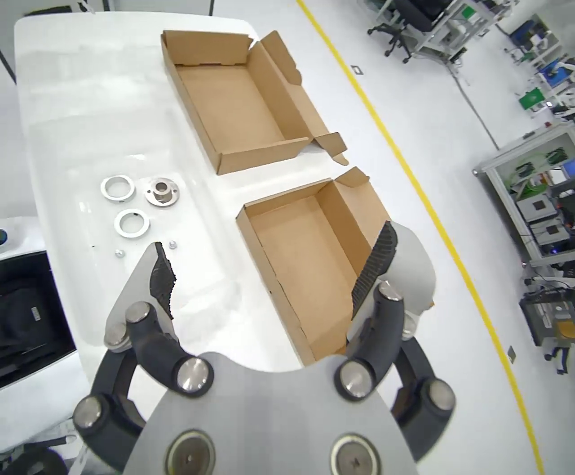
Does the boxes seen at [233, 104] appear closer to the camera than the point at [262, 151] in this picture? No
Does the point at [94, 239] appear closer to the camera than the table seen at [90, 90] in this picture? Yes
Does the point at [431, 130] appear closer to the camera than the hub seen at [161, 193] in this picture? No
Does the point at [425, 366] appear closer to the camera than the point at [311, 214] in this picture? Yes
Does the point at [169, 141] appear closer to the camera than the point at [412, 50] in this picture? Yes
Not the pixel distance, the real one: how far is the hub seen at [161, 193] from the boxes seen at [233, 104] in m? About 0.297 metres
